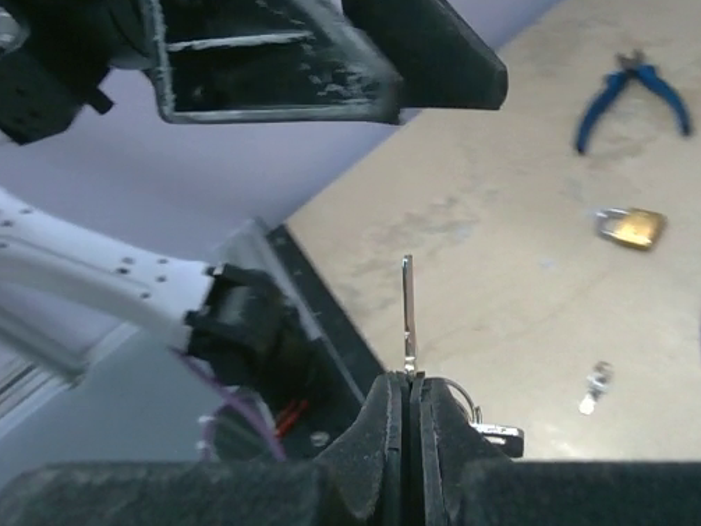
Input: Please tell me the depth of point (566, 110) as seen from the camera. Use centimetres.
Output: 66.0
Input: which one closer to camera, point (322, 71) or point (549, 522)?
Output: point (549, 522)
Input: Measure how far point (566, 110) and point (322, 71) are from each other. Use centimetres.
Output: 56.2
Input: Along the viewing direction, how far away is point (542, 374)? Use centimetres.
Output: 48.7
